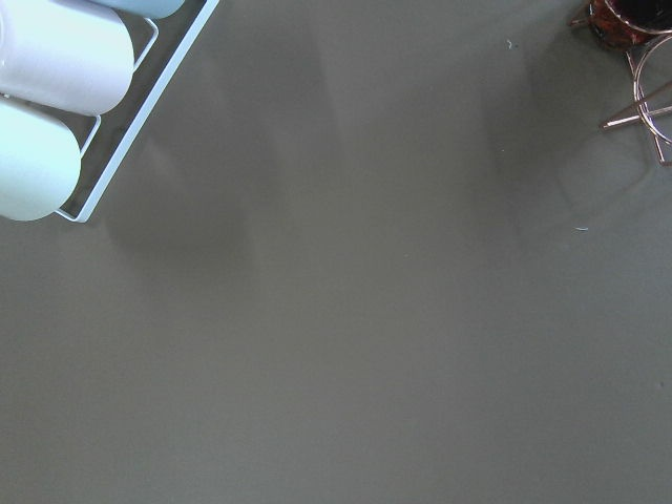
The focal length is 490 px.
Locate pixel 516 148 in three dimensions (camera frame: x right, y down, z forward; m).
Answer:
(0.147, -0.087, 0.401)

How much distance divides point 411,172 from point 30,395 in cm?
36.4

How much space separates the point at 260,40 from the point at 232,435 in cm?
32.7

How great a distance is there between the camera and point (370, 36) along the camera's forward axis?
0.405 meters

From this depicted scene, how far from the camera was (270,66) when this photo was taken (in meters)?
0.406

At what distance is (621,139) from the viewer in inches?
15.71

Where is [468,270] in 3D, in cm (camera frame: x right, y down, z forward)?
(10.8, 1.3, 39.9)

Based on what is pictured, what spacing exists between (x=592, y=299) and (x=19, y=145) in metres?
0.426

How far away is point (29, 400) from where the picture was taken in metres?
0.403

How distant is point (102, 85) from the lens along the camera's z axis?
0.317 m

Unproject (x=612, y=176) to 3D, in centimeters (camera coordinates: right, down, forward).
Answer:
(22.6, -6.4, 39.8)

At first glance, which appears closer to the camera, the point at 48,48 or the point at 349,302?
the point at 48,48

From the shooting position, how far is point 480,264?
0.399 meters

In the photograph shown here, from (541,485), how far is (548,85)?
32.6 cm

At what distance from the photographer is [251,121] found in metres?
0.405

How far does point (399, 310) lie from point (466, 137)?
0.153 metres

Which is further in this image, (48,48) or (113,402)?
(113,402)

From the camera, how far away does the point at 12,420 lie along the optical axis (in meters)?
0.403

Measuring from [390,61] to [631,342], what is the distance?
0.303 metres

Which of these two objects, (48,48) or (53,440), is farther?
(53,440)

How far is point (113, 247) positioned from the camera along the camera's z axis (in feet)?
1.329
